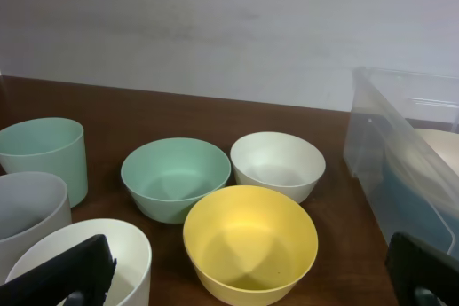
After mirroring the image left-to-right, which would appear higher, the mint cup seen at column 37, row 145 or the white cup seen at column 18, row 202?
The mint cup.

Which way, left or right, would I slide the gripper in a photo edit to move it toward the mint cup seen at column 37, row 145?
Left.

